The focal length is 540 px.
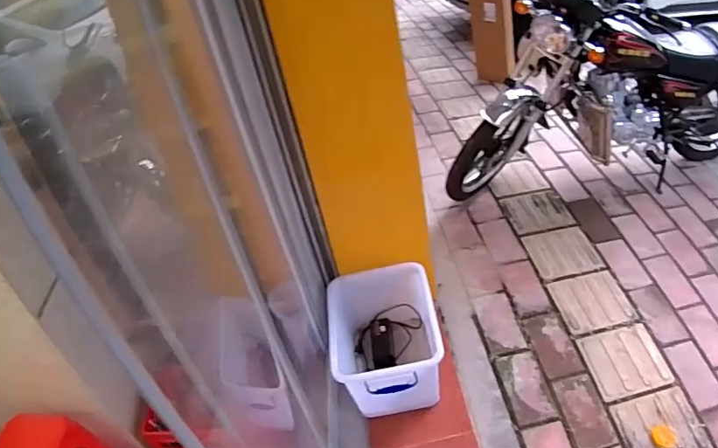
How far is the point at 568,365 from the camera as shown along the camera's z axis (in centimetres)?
168.8

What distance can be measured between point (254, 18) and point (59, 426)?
122.6 centimetres

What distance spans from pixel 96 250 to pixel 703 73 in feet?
7.865

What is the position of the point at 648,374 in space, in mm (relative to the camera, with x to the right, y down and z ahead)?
(981, 474, 1578)

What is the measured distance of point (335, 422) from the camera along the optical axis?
159.7 centimetres

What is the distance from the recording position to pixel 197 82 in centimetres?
115.7

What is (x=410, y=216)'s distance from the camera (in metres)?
1.763

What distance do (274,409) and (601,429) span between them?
0.991 meters

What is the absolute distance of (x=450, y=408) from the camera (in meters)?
1.626

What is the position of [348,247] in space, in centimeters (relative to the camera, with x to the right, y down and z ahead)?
(-3.5, 8.2, 185.1)

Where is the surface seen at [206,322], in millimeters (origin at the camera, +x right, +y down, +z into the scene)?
(-346, 214, 1166)

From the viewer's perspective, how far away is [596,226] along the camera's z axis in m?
2.223

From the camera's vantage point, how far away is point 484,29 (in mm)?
3478

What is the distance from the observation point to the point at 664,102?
2136mm

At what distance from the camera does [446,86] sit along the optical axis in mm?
3721
